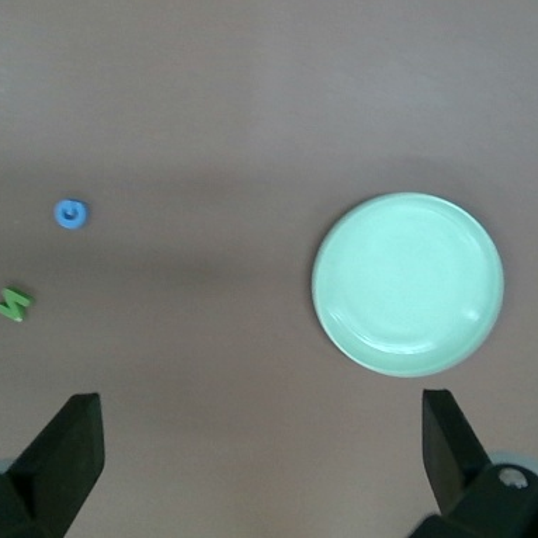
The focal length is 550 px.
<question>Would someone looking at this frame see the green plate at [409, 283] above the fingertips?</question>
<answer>Yes.</answer>
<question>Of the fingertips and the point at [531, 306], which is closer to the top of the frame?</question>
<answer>The point at [531, 306] is closer to the top edge than the fingertips.</answer>
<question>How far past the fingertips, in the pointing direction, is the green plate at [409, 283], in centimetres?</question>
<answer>Estimated 41.9 centimetres.</answer>
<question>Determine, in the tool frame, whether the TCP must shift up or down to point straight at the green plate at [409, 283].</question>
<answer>Move the gripper down.</answer>
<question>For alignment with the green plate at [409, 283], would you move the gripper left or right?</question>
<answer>Right, as far as I can tell.</answer>
